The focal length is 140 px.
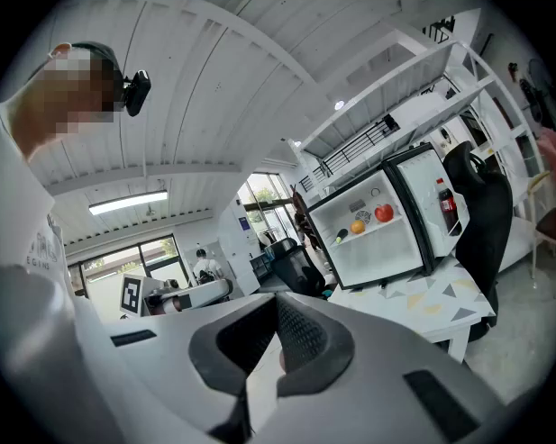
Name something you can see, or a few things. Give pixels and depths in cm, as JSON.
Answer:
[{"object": "fridge", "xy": [376, 236], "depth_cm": 64.5}]

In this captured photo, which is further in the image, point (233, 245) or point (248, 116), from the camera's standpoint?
point (233, 245)

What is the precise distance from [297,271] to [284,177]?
5358mm

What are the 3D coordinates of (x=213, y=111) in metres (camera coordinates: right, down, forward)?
(-0.780, -1.348, 1.291)

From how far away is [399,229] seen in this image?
557 mm

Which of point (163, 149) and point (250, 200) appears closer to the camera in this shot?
point (163, 149)

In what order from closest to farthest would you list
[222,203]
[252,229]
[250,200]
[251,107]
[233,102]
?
[233,102], [251,107], [222,203], [252,229], [250,200]

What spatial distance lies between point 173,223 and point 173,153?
2077mm

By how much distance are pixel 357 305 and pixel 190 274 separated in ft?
11.459

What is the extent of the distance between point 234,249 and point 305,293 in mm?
2716

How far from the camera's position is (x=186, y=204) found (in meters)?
2.890

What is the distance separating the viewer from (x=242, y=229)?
4.146 m

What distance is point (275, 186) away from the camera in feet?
19.059

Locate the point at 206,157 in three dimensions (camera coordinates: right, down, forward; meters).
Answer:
(-1.153, -1.060, 1.947)

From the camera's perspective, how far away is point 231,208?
4.245 m

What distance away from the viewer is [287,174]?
620.5 cm

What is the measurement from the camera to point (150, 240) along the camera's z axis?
2626 mm

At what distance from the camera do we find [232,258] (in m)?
3.348
